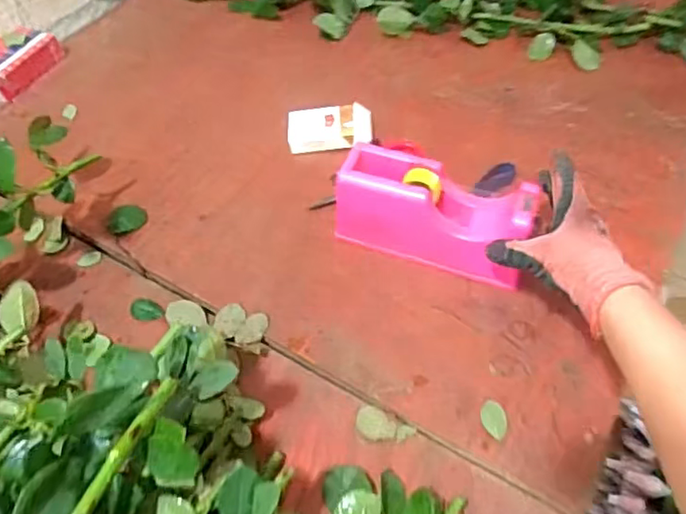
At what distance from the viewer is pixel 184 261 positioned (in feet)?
2.157

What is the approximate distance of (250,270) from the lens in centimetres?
64.5

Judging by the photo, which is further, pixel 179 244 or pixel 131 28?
pixel 131 28

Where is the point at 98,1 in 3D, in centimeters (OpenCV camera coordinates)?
(-42.1, -44.0, 102.2)

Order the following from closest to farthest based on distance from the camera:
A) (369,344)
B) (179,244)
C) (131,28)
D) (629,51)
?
(369,344)
(179,244)
(629,51)
(131,28)

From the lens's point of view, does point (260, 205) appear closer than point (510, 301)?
No

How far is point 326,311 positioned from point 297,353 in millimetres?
57

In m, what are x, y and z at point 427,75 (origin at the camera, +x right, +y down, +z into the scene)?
(0.121, -0.259, 0.855)

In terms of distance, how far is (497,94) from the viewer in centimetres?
83.7

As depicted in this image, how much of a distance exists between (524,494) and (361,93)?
1.803ft

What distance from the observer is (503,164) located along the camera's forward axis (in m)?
0.711

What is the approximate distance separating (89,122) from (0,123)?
0.379ft

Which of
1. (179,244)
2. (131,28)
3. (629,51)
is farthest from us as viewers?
(131,28)

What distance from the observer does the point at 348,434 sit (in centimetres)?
53.4

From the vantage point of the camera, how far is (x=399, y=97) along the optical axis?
81.7 centimetres

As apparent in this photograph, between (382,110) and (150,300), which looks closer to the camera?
(150,300)

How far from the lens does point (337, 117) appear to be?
2.481 feet

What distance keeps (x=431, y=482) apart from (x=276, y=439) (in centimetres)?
14.0

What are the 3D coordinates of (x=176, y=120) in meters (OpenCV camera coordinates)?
(-0.226, -0.186, 0.809)

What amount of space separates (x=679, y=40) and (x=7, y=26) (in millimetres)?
1001

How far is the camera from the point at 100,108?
32.97 inches

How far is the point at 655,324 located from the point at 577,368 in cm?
17.4

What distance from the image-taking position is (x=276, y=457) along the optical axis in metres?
0.511
